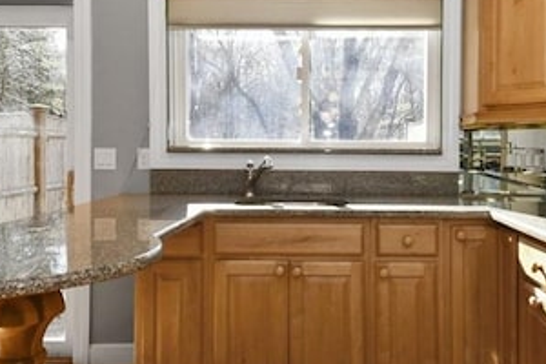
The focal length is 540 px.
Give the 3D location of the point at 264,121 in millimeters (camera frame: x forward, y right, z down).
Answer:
(2871, -34, -328)

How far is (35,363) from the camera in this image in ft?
4.06

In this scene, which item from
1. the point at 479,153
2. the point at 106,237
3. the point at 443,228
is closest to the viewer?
the point at 106,237

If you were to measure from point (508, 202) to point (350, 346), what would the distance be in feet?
3.04

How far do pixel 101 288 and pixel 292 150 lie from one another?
3.97 ft

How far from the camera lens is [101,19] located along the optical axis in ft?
9.39

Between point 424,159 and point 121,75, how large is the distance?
1631 millimetres

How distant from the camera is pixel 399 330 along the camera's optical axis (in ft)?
7.21

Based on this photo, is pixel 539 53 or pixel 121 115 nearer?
pixel 539 53

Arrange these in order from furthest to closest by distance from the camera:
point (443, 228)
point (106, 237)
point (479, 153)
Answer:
point (479, 153)
point (443, 228)
point (106, 237)

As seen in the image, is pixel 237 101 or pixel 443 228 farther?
pixel 237 101

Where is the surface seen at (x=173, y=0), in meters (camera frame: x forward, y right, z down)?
(2.83, -0.51, -0.95)

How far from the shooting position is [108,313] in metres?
2.91

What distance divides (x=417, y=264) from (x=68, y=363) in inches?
76.4

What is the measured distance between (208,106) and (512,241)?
5.52ft

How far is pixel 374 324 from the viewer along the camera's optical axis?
221cm

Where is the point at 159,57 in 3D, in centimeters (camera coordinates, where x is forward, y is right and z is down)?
(281, -57, -64)

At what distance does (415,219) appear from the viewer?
216 cm

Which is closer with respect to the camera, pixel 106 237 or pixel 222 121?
pixel 106 237

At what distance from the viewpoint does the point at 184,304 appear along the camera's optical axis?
7.55ft

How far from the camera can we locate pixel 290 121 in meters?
2.85

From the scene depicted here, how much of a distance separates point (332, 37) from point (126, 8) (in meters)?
1.08

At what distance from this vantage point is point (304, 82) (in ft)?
9.29
